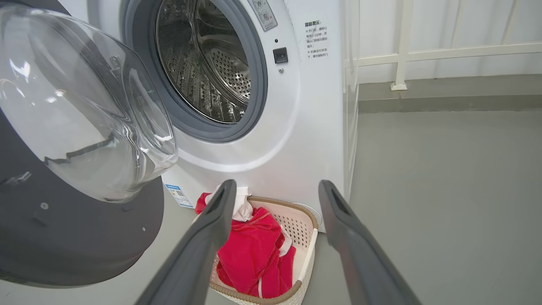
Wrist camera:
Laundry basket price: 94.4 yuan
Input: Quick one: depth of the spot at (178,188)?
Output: 71 cm.
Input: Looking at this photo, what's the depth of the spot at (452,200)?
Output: 59 cm.
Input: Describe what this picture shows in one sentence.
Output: A gripper is held over a basket of red and white fabric in front of an open front-loading washing machine.
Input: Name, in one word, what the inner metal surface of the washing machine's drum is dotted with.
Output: Holes
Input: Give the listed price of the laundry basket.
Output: 94.4 yuan
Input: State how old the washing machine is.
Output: Can't tell from the photo
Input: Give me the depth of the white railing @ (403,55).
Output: 102 cm.
